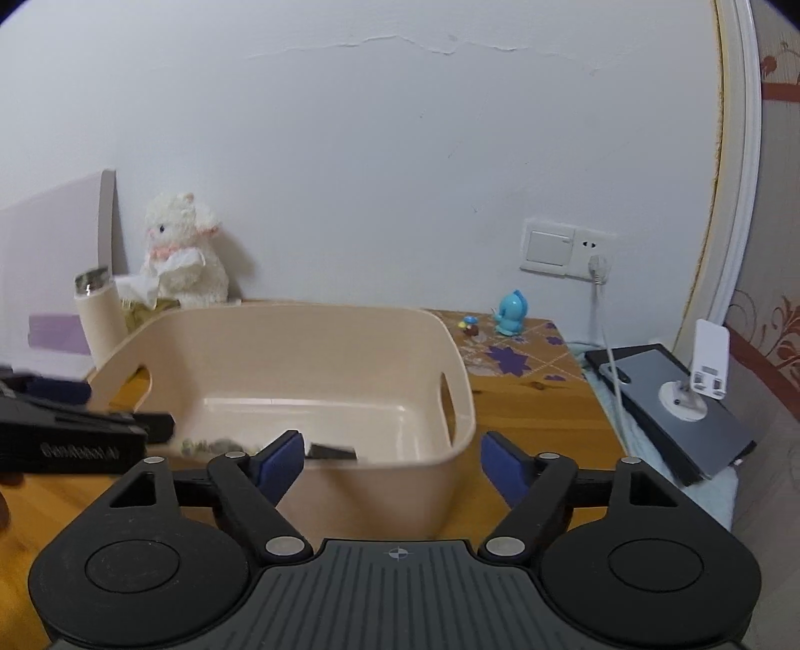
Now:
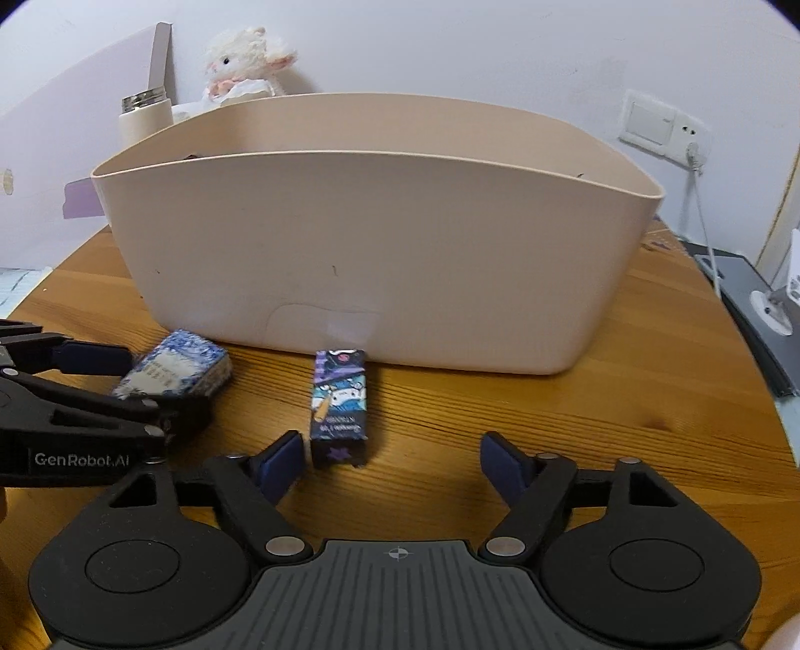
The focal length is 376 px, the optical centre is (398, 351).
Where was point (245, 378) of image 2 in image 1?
hidden
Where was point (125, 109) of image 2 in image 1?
[78, 290]
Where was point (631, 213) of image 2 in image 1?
[431, 471]
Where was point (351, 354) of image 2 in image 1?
hidden
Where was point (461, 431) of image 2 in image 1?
hidden
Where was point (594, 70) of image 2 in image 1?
[492, 207]
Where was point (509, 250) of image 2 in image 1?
[348, 501]
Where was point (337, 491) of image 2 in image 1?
hidden
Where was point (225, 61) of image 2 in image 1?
[161, 229]
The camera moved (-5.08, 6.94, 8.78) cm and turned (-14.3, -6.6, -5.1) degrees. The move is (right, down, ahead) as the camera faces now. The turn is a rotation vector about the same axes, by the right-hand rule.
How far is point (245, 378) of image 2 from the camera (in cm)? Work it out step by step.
In image 1: hidden, so can't triangulate
Depth ≈ 19.2 cm
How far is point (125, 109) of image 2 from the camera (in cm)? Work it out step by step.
In image 1: (78, 290)
Lens distortion: too large to triangulate
Depth ≈ 26.0 cm
